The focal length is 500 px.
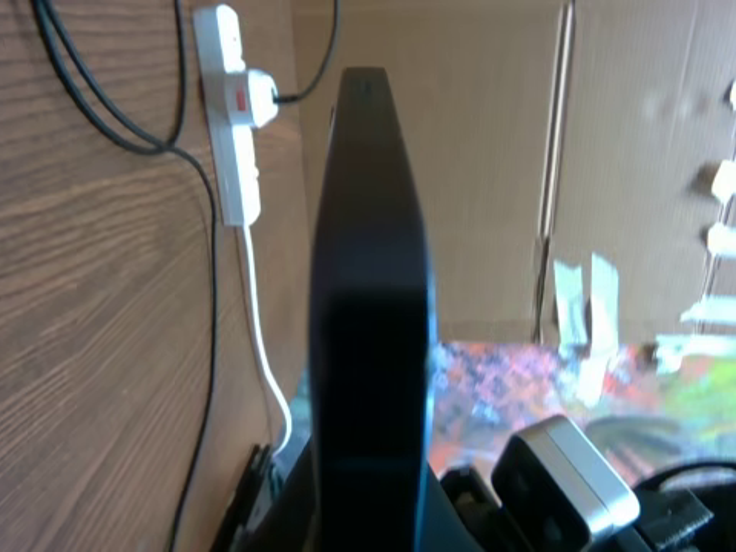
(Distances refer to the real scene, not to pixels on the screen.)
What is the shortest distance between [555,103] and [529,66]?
0.075m

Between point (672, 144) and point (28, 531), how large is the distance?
968 millimetres

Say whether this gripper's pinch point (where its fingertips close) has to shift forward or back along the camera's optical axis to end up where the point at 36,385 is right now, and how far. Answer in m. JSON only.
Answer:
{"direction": "forward", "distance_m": 0.165}

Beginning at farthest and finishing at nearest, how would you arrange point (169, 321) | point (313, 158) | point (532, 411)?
point (532, 411) > point (313, 158) > point (169, 321)

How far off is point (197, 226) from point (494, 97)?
58.0 cm

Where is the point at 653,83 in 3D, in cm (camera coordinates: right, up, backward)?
(46.6, 31.4, -80.1)

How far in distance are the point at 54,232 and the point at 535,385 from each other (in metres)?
0.953

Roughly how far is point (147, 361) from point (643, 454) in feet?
3.586

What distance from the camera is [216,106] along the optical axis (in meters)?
0.468

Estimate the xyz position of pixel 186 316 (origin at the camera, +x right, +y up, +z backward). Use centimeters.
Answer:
(-15.8, -3.5, -43.4)

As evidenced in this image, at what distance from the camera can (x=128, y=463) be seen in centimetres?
34.3

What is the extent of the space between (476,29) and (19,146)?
72.5 cm

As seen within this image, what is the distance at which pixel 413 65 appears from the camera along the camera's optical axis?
0.819 metres

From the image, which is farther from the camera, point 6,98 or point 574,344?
point 574,344

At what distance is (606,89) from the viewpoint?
0.809 m

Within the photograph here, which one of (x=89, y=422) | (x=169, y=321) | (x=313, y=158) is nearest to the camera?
(x=89, y=422)

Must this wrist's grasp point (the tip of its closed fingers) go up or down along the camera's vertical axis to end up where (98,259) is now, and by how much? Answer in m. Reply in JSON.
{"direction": "up", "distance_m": 0.044}

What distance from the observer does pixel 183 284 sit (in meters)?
0.427

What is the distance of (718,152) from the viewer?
83.1cm

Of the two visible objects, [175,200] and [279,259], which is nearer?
[175,200]

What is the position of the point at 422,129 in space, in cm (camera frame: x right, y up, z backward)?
(9.4, 25.2, -85.5)

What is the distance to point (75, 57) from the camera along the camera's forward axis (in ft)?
0.825

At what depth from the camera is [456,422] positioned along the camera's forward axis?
1.078 meters

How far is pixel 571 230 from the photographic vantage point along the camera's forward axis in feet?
2.953

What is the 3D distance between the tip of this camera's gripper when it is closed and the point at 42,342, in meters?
0.243

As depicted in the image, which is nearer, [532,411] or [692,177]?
[692,177]

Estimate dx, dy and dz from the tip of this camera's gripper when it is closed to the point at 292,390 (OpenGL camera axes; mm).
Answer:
(-120, -147, -693)
